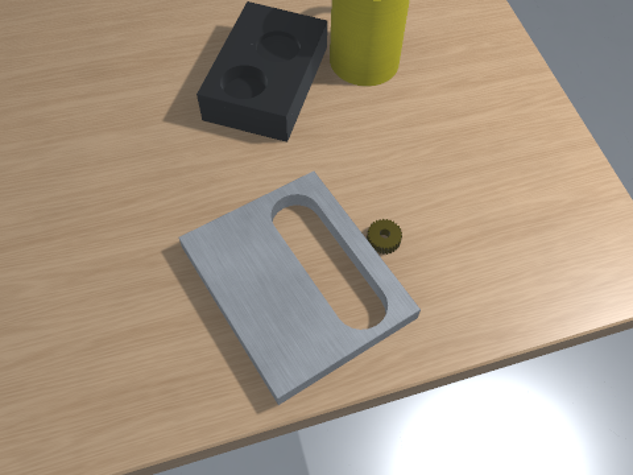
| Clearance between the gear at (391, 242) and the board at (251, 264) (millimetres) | 4 |
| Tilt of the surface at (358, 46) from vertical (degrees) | 0 |
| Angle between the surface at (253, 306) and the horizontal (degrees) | 0 |
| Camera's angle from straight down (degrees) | 31 |
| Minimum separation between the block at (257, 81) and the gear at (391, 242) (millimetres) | 120 |
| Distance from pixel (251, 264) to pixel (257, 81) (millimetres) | 195 |
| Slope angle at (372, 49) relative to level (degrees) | 90 |
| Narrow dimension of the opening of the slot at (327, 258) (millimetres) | 42 |
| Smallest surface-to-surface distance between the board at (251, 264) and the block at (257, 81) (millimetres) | 51 |
